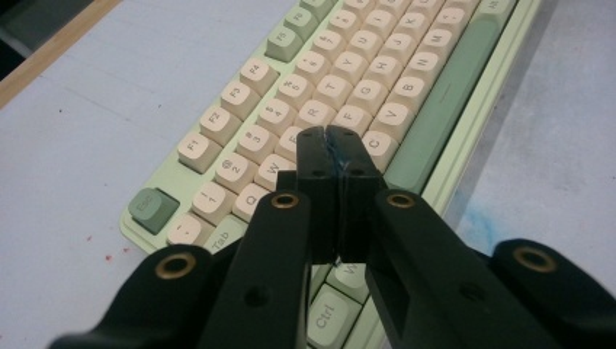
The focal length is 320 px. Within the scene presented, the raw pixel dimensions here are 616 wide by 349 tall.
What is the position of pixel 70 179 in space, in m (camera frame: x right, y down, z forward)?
(-0.177, 0.003, 0.232)

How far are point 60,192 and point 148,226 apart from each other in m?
0.127

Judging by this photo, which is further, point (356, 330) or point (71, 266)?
point (71, 266)

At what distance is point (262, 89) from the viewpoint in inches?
7.18

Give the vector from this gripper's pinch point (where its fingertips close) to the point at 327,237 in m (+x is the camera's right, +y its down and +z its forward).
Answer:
(0.001, 0.022, -0.019)

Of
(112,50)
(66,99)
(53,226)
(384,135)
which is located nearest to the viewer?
(384,135)

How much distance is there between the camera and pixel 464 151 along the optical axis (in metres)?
0.149

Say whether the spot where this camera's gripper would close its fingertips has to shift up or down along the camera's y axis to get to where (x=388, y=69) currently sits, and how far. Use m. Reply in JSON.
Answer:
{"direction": "up", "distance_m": 0.052}

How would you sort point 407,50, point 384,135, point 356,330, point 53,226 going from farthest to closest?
point 53,226
point 407,50
point 384,135
point 356,330

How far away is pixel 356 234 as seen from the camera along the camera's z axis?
0.088 m

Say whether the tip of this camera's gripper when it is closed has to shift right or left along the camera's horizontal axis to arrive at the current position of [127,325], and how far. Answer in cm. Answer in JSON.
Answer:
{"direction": "left", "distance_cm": 3.3}

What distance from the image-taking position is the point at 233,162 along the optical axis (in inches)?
6.25

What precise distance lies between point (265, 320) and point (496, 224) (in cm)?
13.9

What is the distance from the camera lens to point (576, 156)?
6.09 inches

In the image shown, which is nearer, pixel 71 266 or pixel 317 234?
pixel 317 234

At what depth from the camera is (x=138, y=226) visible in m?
0.160

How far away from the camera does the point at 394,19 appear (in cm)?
19.0

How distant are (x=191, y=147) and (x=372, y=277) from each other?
12.1cm

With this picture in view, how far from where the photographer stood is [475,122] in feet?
0.505

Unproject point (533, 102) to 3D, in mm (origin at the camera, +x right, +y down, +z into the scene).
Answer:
(125, -40, 174)

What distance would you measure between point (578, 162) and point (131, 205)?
0.221 meters

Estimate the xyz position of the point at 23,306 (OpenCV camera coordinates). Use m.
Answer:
(-0.171, 0.079, 0.188)

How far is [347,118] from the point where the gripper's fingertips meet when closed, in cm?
6.0

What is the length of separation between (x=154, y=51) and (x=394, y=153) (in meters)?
0.248

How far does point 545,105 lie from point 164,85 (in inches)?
10.47

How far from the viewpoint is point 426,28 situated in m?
0.183

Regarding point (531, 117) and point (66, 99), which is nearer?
point (531, 117)
